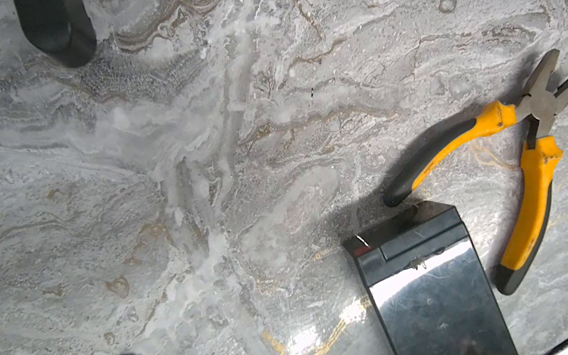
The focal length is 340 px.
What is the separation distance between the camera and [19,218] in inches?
9.61

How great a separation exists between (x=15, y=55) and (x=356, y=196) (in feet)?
0.820

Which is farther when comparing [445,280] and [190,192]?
[190,192]

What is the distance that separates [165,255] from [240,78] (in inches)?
4.99

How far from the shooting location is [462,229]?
0.196m

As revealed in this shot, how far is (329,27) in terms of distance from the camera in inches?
9.58

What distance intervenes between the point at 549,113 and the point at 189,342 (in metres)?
0.293

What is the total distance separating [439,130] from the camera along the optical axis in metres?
0.243

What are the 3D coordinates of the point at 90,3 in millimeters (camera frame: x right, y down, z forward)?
(-131, -112, 245)

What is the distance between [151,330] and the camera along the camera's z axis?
0.243 metres

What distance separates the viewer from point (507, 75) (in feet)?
0.795

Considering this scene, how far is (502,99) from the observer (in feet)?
0.795

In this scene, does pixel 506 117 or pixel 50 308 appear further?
pixel 50 308

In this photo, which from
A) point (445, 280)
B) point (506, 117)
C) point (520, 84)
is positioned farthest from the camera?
point (520, 84)

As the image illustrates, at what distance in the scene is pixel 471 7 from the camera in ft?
0.795

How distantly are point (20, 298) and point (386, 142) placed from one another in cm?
27.2

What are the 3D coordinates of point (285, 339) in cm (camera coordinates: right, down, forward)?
(0.2, 10.8, 24.2)

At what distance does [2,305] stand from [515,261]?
0.352m

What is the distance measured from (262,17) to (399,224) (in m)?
0.164

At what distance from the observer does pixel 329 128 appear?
0.797ft

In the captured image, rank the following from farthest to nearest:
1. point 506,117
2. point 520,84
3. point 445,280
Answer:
point 520,84, point 506,117, point 445,280

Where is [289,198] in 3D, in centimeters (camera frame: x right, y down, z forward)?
(0.5, 1.4, 24.3)
